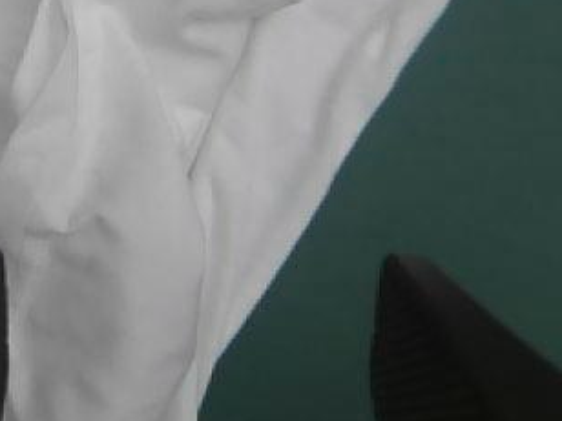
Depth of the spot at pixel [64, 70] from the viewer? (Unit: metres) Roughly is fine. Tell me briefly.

The spot at pixel [64, 70] is at a depth of 0.26m.

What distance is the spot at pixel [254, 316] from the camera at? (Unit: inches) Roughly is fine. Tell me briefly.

The range from the camera to the spot at pixel [254, 316] is 12in.

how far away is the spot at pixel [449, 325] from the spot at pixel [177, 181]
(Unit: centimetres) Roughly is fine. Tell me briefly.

The estimated distance from the spot at pixel [449, 325] to the spot at pixel [177, 181] is 17cm.

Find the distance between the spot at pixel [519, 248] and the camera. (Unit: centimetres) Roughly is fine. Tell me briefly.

Measured from the camera, the spot at pixel [519, 248] is 31cm away.

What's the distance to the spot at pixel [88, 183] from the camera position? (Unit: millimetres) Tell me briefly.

The spot at pixel [88, 183] lies at roughly 257mm from the camera.

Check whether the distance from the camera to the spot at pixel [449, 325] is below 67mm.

No.

